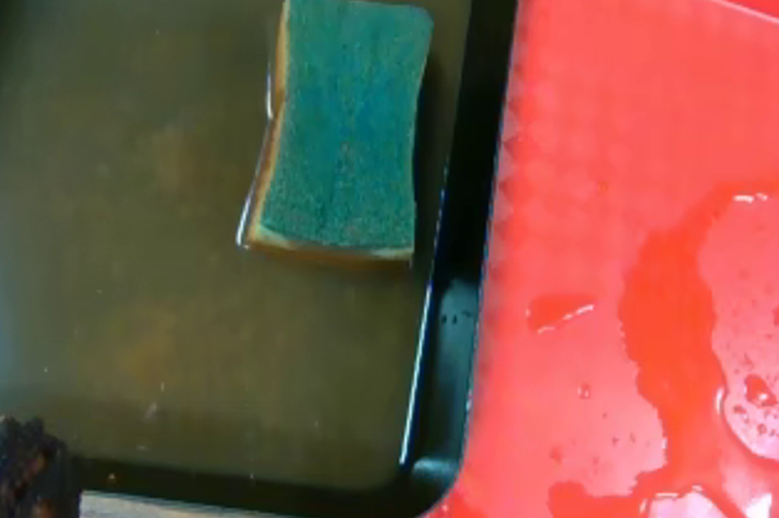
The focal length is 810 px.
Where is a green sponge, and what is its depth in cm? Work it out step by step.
Pixel: (346, 125)
Edge pixels: (324, 255), (360, 0)
Apparent size = √((360 − 324)² + (255 − 0)²) = 258 px
True size ≈ 9.1 cm
Distance from the camera = focal length × true size / apparent size = 810 × 9.1 / 258 = 28.6 cm
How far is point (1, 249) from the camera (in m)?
0.25
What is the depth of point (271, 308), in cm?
27.5
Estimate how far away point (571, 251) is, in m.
0.32
